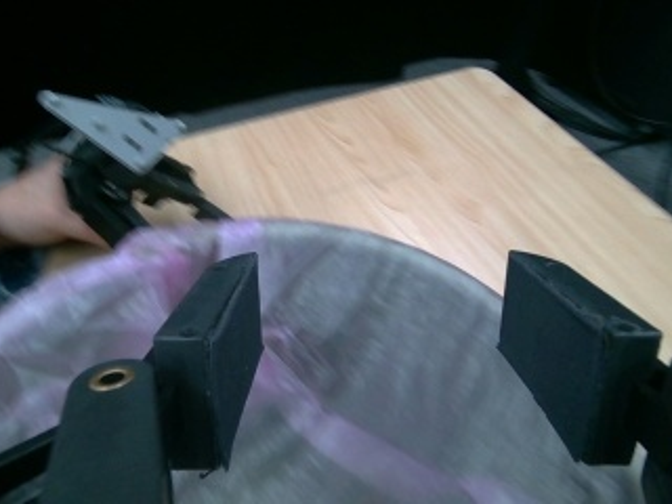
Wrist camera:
depth to the spot at (28, 318):
0.143m.
spatial distance the spot at (93, 219) to the spot at (284, 227):
0.238m.
d(the spot at (612, 257), the spot at (471, 141)):
0.198m.
distance the spot at (652, 99) to the spot at (353, 206):
1.427m.
the spot at (93, 219) depth value:
0.348m.
farther from camera (the spot at (471, 141) vs the spot at (652, 99)):
The spot at (652, 99).
camera depth of the spot at (353, 206):
0.459m.
